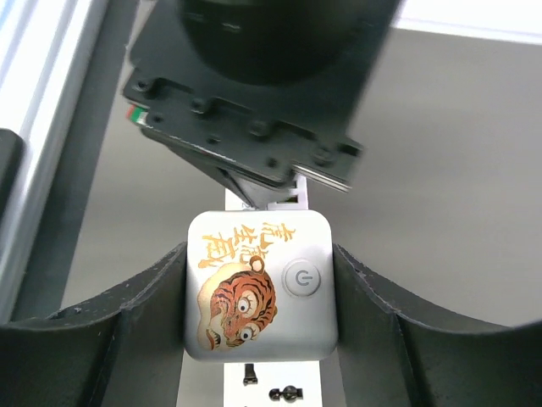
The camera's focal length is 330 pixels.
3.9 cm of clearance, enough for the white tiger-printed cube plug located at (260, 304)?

nope

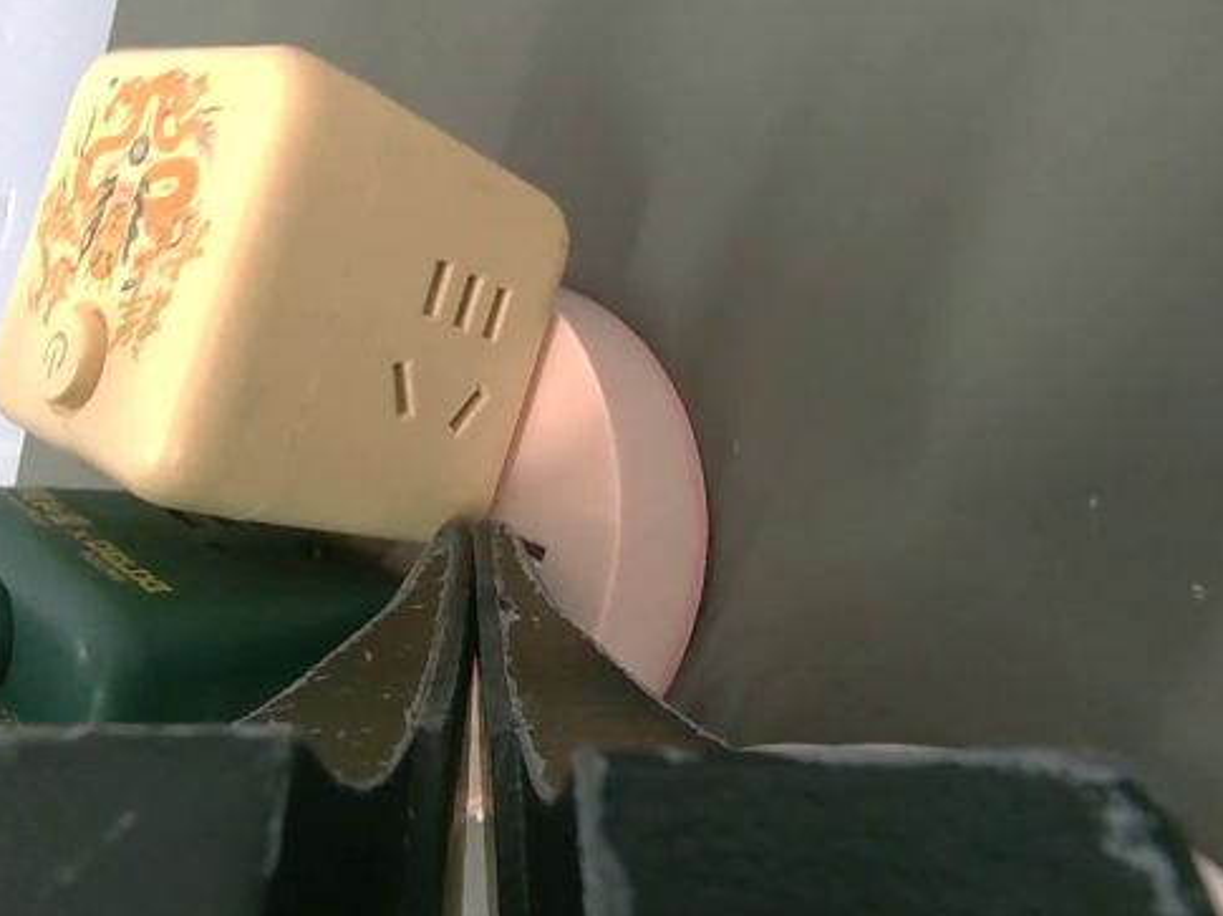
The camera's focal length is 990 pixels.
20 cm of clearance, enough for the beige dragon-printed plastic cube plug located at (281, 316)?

yep

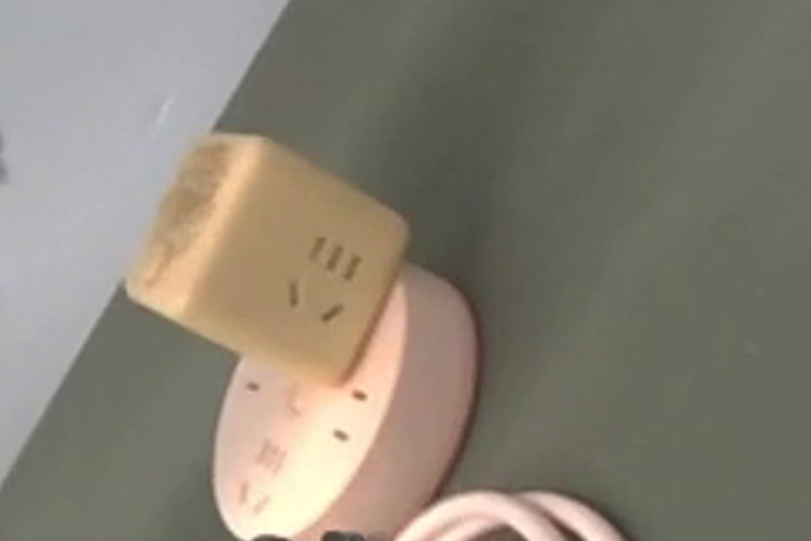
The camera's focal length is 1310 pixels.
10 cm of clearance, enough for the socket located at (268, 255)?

yep

